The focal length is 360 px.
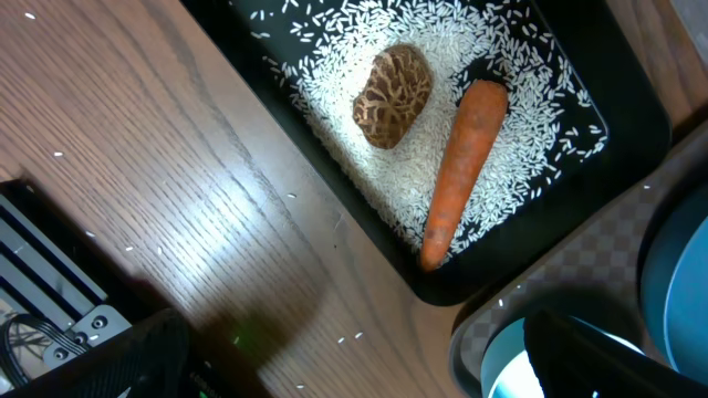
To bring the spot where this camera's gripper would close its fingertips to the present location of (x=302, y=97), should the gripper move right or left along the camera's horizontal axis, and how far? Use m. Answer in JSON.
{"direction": "left", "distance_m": 0.035}

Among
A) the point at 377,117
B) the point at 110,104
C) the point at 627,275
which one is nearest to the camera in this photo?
the point at 377,117

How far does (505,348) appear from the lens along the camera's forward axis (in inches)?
10.12

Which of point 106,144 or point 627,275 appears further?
point 627,275

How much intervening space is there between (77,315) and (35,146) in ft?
0.40

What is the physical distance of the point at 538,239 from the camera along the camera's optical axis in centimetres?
24.3

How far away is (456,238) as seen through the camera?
265mm

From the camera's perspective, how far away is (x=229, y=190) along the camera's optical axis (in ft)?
0.84

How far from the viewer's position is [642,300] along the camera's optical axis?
0.27 metres

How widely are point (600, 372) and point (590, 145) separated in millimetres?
229

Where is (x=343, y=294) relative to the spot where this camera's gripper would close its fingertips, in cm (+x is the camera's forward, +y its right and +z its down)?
(18.0, -0.9, 3.9)

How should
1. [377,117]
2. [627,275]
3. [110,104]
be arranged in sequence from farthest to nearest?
1. [627,275]
2. [110,104]
3. [377,117]

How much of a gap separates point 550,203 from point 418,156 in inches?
3.98

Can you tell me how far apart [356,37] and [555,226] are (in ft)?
0.60

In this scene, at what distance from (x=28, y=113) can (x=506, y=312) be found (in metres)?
0.37

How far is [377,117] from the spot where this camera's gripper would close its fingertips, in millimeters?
153

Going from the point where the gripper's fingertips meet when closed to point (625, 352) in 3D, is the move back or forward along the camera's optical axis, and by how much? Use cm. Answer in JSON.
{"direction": "back", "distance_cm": 2.8}

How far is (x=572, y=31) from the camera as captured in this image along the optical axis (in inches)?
8.75

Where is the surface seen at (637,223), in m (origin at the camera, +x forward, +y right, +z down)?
(0.265, 0.210, 0.018)

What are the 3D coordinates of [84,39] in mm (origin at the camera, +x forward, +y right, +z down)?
(233, -179, -106)

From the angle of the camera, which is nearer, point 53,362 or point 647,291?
point 53,362

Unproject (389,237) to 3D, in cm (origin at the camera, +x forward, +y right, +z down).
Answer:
(26.1, 2.4, 2.7)

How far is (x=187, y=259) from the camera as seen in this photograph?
0.877 ft

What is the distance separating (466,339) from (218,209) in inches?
8.50

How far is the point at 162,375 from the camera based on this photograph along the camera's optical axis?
84 millimetres

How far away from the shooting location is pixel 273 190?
256 millimetres

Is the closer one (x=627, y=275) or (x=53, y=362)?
(x=53, y=362)
